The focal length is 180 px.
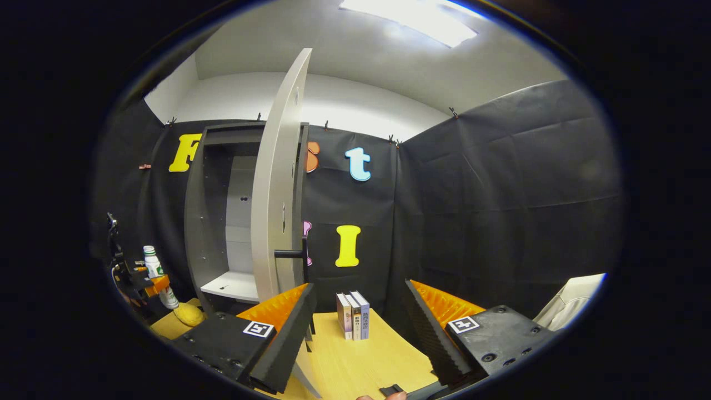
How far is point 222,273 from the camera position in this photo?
530mm

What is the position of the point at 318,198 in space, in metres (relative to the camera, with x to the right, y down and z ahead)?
(-0.235, -0.039, 1.085)

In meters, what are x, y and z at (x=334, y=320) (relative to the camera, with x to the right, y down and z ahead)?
(-0.110, 0.644, 0.700)

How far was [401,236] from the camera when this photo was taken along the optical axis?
118.5cm

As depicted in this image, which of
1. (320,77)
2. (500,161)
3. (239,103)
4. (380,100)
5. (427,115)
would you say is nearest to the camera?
(500,161)

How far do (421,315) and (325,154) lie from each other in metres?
1.197

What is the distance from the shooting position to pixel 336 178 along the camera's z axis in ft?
3.816

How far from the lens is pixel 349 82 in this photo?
154.1 centimetres

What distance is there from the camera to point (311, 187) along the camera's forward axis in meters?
1.077

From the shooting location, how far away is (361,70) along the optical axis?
5.004 feet

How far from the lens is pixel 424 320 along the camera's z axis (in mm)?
80

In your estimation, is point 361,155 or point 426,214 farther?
point 361,155

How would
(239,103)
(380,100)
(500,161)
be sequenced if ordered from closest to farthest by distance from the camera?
(500,161), (239,103), (380,100)

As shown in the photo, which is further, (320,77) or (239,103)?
(320,77)

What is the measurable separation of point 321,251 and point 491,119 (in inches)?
50.01

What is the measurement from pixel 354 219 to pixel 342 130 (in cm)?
78.8

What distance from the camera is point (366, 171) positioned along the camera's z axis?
127.0cm

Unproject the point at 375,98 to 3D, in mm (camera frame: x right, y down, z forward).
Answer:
(210, -1314, 1642)

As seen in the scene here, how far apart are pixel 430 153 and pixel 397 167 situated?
393mm

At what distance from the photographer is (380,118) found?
5.105 feet

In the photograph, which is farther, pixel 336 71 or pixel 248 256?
pixel 336 71

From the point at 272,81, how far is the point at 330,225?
4.895ft

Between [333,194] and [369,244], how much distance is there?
17.53 inches
